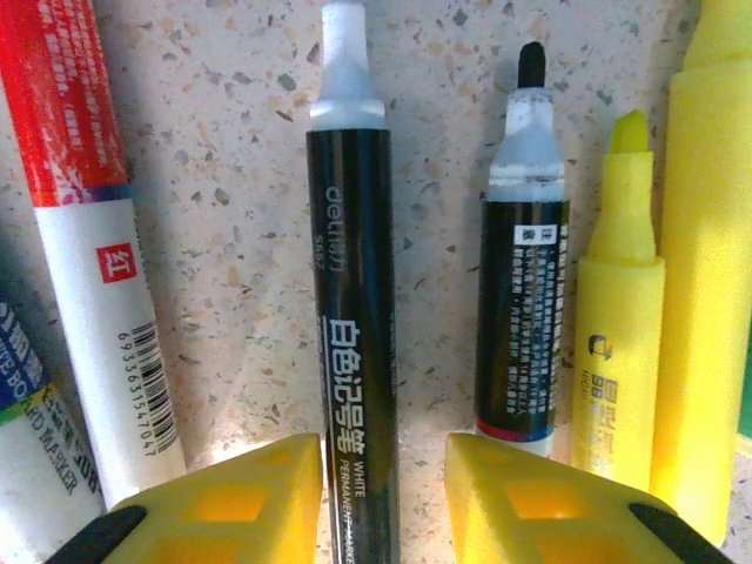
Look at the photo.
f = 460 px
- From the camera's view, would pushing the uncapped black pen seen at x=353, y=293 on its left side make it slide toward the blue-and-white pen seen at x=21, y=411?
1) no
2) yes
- 1)
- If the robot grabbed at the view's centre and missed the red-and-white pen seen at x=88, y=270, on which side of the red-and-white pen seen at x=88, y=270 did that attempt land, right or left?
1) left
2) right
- 2)
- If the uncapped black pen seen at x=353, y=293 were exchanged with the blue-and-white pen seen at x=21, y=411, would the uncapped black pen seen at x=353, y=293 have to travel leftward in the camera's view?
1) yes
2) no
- 1)
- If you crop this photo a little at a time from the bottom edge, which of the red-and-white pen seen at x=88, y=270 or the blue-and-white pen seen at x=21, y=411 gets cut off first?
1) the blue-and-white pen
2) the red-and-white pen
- 1)
